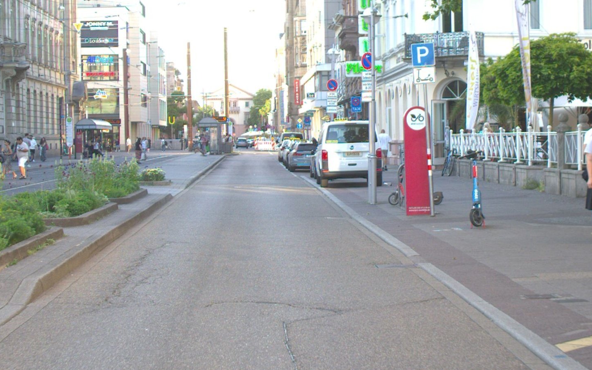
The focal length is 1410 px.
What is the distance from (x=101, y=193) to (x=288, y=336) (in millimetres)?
15224

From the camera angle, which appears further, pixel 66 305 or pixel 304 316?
pixel 66 305

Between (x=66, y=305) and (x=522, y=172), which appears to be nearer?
(x=66, y=305)

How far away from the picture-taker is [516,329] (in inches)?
454

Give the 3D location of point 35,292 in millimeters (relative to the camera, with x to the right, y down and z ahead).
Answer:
(-2487, 1016, 13408)

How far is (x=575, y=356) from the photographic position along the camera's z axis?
10.1 metres

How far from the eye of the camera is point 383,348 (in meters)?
10.4

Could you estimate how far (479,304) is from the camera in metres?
13.4

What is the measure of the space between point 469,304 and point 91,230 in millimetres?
9479

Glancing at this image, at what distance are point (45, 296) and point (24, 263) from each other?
2.01 meters

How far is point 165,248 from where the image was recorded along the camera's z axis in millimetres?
19889

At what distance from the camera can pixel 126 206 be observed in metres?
26.4

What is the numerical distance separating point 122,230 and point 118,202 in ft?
17.2

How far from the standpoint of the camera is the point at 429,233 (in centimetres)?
2293

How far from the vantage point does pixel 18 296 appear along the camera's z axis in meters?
13.2

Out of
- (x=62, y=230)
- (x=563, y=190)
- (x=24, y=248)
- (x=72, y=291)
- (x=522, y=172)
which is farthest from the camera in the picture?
(x=522, y=172)

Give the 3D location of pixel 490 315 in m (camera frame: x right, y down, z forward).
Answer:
(1.73, 1.15, 12.60)

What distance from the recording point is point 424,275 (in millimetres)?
16127

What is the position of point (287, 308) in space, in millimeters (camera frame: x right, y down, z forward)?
(-73, 1132, 12989)

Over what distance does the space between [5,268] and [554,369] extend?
649cm

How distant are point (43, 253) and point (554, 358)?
818 centimetres

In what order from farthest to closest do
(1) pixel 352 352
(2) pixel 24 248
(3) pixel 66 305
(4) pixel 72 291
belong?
(2) pixel 24 248, (4) pixel 72 291, (3) pixel 66 305, (1) pixel 352 352
